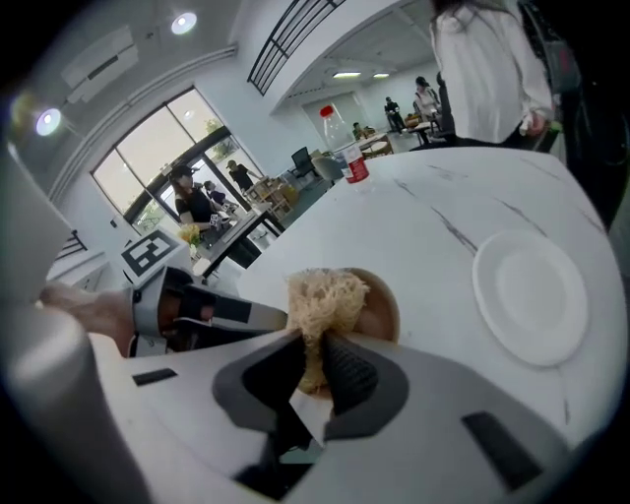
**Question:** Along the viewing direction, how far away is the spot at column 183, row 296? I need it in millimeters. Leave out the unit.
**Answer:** 105

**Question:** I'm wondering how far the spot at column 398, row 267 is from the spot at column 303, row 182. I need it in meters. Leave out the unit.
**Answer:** 4.151

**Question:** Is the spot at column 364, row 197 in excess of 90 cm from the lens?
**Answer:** no

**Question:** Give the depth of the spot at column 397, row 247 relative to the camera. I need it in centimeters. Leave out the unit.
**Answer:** 20.4

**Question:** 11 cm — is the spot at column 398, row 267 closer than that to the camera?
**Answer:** no

